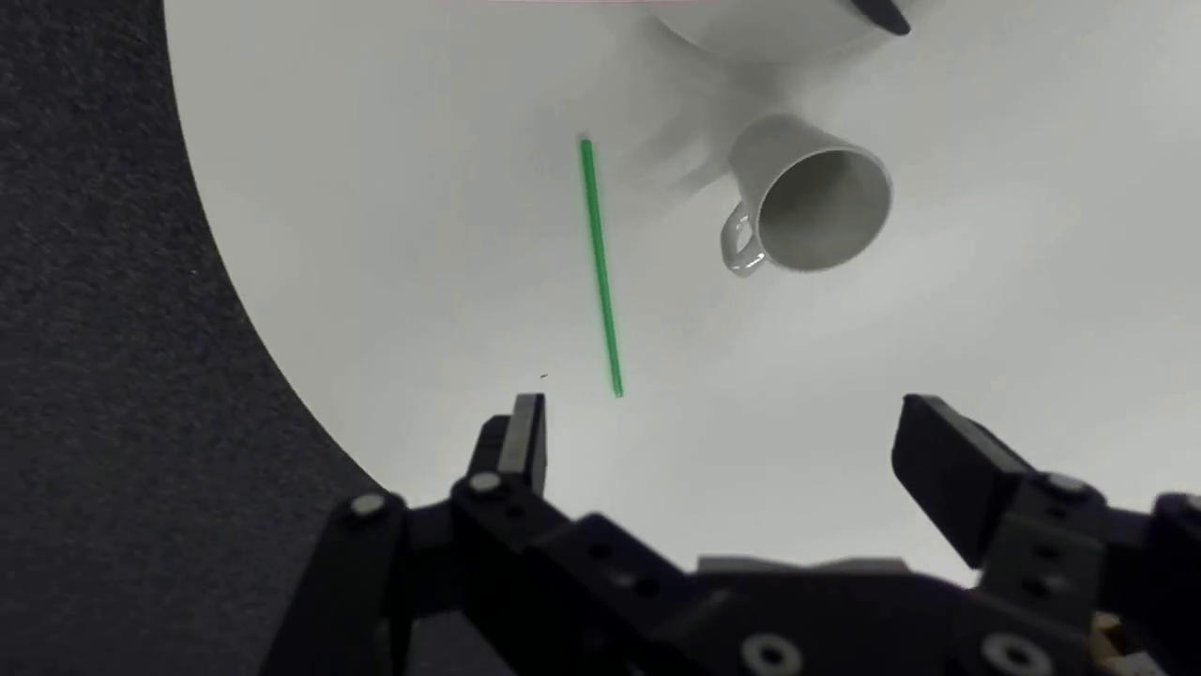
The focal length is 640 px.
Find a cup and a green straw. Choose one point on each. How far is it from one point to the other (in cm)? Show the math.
Cup: at (814, 184), depth ~ 47.0 cm
Green straw: at (585, 144), depth ~ 47.5 cm
Difference across the image ~ 17.0 cm
Depth difference = 47.5 - 47.0 = 0.5 cm
Total distance = sqrt(difference across the image**2 + depth difference**2) = sqrt(17.0**2 + 0.5**2) = 17.0 cm
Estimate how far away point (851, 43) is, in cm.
44.6
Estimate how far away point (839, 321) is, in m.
0.59
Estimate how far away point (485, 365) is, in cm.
59.1
